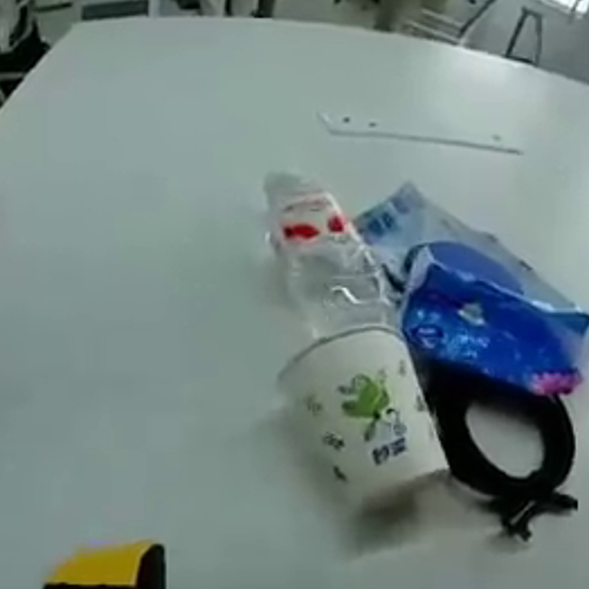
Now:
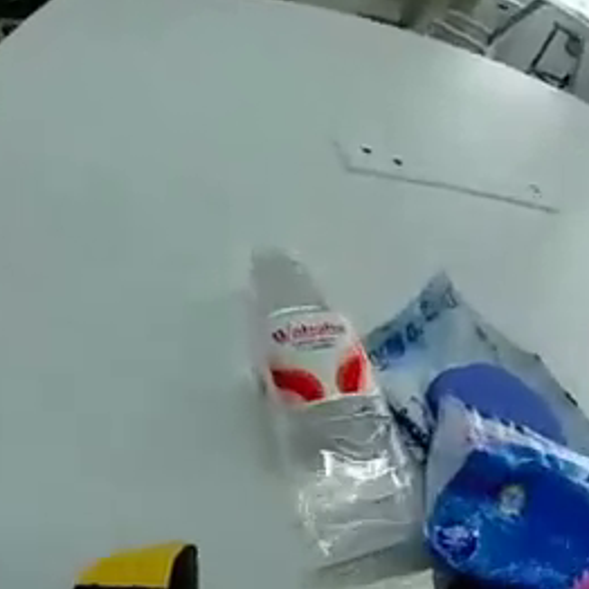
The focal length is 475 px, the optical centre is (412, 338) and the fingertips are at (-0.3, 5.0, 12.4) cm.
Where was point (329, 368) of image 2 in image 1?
[322, 220]
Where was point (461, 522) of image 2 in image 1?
[433, 326]
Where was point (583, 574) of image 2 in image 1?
[543, 374]
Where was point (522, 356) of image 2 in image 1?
[480, 236]
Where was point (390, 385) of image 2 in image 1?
[373, 250]
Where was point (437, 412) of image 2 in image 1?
[410, 268]
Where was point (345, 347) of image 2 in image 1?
[332, 210]
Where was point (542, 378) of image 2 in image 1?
[500, 252]
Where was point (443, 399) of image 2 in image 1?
[415, 258]
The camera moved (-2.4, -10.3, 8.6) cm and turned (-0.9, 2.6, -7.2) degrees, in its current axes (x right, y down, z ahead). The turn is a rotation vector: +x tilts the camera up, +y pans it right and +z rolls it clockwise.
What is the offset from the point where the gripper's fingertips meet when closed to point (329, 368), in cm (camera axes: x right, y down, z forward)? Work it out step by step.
Same point in image 1: (322, 220)
Lens distortion: small
Corrected for the turn = (322, 220) rotated by (0.9, -2.6, 7.2) degrees = (315, 199)
Disparity in y = 199 − 368 = -169 px
Pixels from centre = 199 − 338 = -139 px
Depth = (focal length × move down − pixels from centre × move ahead) ÷ disparity = (475 × (-10.3) − (-139) × 8.6) ÷ (-169) = (-4892.5 − (-1195.4)) ÷ (-169) = -3697.1 ÷ (-169) = 21.9 cm
Right of the camera = (x − centre x) × depth ÷ focal length = (329 − 412) × 21.9 ÷ 475 = -3.8 cm
Down from the camera = (y − centre y) × depth ÷ focal length = (368 − 338) × 21.9 ÷ 475 = 1.4 cm
Offset = (right, down, depth) − fingertips = (-3.8, 1.4, 21.9) − (-0.3, 5.0, 12.4) = (-3.5, -3.6, 9.5) cm
Would closing now pinch that exact spot? no
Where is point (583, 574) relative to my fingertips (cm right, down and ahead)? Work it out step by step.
Same point in image 1: (543, 374)
Lens distortion: too large to triangulate
Estimated depth ≈ 22.5 cm
Right of the camera ≈ 9.4 cm
Down from the camera ≈ 12.9 cm
Offset = (right, down, depth) − fingertips = (9.4, 12.9, 22.5) − (-0.3, 5.0, 12.4) = (9.7, 7.9, 10.1) cm
Would closing now pinch that exact spot? no
